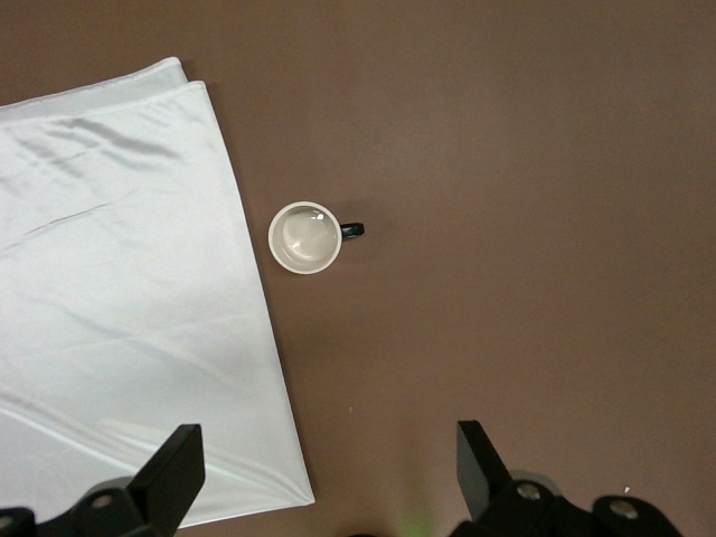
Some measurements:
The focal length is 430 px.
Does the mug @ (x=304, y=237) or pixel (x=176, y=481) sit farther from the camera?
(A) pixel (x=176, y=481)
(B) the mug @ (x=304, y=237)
(B)
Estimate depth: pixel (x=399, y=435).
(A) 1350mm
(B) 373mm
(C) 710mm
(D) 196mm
(C)
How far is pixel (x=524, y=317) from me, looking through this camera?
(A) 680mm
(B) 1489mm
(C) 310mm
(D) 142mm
(A)
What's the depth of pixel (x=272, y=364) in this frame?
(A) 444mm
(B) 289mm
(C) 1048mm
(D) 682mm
(D)
